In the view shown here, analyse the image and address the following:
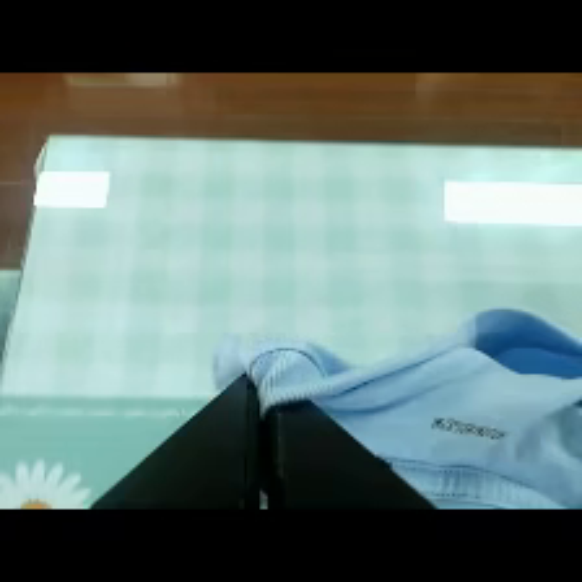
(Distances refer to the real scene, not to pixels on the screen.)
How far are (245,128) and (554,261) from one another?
0.431 m

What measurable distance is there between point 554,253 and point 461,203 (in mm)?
127

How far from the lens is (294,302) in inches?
28.55

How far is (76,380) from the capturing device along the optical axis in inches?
26.50

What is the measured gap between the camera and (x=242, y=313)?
2.354 feet

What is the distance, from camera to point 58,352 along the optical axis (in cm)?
68.8

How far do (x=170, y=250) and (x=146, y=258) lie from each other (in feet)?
0.096

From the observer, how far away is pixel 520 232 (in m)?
0.771

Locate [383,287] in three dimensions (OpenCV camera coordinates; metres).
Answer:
(0.132, -0.016, 0.736)

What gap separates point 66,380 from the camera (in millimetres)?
673

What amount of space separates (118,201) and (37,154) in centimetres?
14.0

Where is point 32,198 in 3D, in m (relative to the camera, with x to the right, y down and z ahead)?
(-0.300, -0.128, 0.783)

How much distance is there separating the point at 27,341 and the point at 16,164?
0.260 m

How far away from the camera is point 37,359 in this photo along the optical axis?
26.90 inches

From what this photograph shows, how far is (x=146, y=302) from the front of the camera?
0.717 metres

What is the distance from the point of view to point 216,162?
811 mm

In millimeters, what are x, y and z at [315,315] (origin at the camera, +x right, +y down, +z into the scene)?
(51, 17, 718)

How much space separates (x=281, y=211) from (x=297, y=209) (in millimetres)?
20
